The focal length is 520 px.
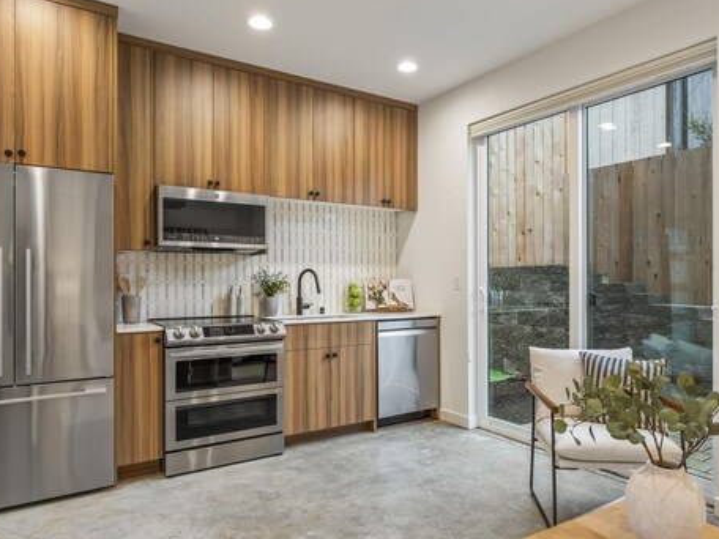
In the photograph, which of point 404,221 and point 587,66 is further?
point 404,221

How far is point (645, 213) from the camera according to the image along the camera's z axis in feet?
10.0

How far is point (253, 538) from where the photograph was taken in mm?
2487

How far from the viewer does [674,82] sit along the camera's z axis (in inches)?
115

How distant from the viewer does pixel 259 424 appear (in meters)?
3.63

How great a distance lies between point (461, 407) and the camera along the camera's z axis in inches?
167

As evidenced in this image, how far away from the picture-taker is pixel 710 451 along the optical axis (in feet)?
9.21

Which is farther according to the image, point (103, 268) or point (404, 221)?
point (404, 221)

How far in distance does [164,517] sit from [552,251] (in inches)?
114

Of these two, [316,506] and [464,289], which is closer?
[316,506]

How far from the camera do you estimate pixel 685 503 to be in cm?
139

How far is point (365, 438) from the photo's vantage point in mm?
3990

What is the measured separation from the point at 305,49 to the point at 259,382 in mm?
2327

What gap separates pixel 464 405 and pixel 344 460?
1.20 m

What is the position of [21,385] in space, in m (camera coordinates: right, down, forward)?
(-1.79, 0.61, 2.85)

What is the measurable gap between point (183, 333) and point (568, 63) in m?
3.04

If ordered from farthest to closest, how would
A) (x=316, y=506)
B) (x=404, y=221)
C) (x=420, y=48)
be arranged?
(x=404, y=221), (x=420, y=48), (x=316, y=506)

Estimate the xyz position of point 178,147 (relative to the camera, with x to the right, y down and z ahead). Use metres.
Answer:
(-1.24, -0.84, 3.65)

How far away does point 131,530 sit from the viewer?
8.50 feet

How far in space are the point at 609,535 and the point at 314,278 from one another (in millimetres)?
3247

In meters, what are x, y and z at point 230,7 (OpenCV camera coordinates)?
(-0.74, -1.53, 3.08)

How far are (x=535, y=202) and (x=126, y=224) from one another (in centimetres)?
285

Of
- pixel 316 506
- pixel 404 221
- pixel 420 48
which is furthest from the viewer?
pixel 404 221
